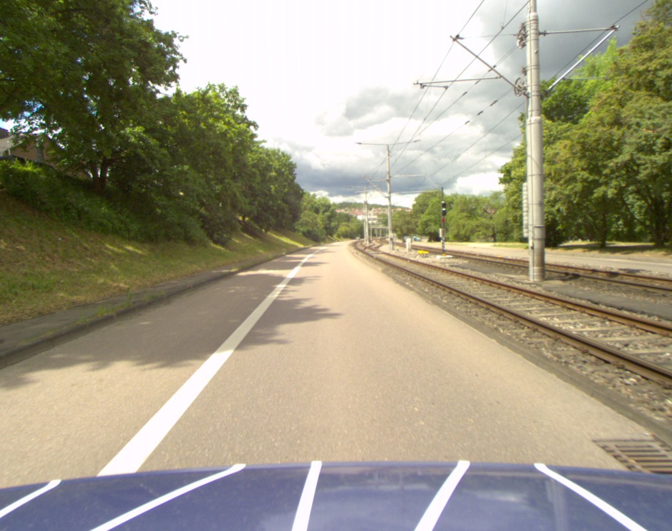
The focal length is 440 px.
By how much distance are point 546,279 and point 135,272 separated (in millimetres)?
14200

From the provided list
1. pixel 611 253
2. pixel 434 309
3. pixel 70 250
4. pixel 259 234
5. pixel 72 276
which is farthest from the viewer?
pixel 259 234

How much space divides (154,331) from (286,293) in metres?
5.59

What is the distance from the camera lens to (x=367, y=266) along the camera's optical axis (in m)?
23.9

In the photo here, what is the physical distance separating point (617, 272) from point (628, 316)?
853cm

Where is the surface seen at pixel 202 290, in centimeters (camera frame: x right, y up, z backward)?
(-455, -84, -1455)

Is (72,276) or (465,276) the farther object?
(465,276)

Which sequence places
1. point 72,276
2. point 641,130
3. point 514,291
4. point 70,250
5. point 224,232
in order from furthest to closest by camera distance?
point 224,232 → point 641,130 → point 70,250 → point 72,276 → point 514,291

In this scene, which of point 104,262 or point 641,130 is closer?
point 104,262

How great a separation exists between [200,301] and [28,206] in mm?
10184

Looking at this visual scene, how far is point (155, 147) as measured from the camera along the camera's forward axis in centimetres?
2003

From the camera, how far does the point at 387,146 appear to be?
4332cm

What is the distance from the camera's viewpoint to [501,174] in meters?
50.2

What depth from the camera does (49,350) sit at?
649 cm

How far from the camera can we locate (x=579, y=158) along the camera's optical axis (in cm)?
2592

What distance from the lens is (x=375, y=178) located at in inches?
1703

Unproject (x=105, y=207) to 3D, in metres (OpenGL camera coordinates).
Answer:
(-10.65, 2.68, -19.44)

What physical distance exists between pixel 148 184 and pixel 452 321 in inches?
763

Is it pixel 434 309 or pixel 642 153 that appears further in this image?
pixel 642 153

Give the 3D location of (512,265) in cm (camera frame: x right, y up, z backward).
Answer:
(838, 5, -2130)

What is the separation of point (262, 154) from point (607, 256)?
3764cm

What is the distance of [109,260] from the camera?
1602 cm

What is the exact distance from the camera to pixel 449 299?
1147 centimetres
